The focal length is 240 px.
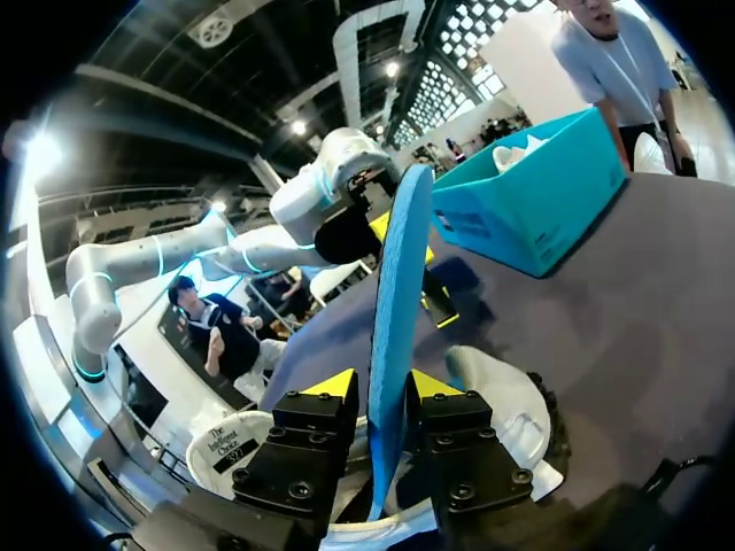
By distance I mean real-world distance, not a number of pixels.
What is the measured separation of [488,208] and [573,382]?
22.1 cm

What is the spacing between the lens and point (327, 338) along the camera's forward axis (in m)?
0.607

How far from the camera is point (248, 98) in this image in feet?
10.659

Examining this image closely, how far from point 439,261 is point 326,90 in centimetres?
613.7

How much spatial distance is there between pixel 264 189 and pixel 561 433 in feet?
24.781

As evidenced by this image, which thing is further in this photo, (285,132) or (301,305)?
(285,132)

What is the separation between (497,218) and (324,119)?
705.6 cm

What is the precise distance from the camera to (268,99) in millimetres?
3638

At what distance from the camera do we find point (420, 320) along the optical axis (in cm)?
38.1

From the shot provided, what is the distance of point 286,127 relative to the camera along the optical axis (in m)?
4.895

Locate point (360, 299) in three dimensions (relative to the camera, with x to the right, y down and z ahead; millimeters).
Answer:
(-68, 48, 692)

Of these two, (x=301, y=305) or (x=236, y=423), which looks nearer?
(x=236, y=423)

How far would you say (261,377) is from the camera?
154.2 cm

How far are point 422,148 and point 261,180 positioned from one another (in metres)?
4.525

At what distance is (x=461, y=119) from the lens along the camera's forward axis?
5.284 meters

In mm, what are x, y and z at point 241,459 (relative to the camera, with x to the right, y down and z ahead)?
(-81, 102, 92)

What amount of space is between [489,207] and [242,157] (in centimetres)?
618.6

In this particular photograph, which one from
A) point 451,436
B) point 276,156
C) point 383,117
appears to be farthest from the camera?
point 383,117

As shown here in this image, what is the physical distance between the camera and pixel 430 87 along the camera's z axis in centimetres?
533.1

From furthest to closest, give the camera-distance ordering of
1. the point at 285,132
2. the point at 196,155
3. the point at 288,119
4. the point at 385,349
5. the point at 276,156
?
1. the point at 276,156
2. the point at 285,132
3. the point at 288,119
4. the point at 196,155
5. the point at 385,349

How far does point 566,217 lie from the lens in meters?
0.238

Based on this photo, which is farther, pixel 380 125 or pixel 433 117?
pixel 380 125

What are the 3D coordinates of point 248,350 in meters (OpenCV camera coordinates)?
(-1.027, 0.520, 1.584)
